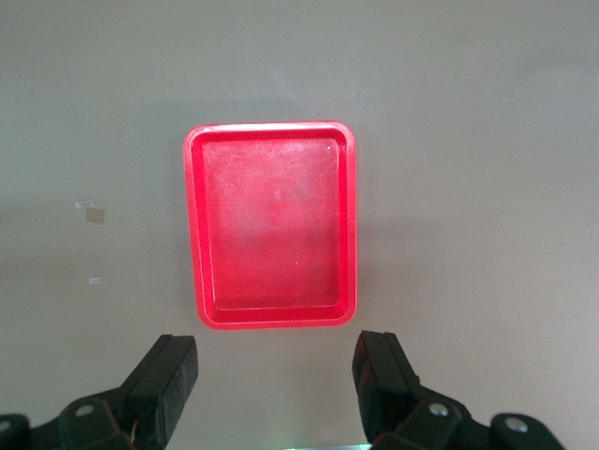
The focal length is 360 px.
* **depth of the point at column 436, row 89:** 568mm
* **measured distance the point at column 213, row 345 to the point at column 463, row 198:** 499mm
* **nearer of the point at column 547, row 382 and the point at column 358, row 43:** The point at column 358, row 43
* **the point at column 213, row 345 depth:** 642mm
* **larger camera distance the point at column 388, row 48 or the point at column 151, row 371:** The point at column 388, row 48
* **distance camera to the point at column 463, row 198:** 599mm
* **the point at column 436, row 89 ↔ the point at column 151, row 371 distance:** 560mm
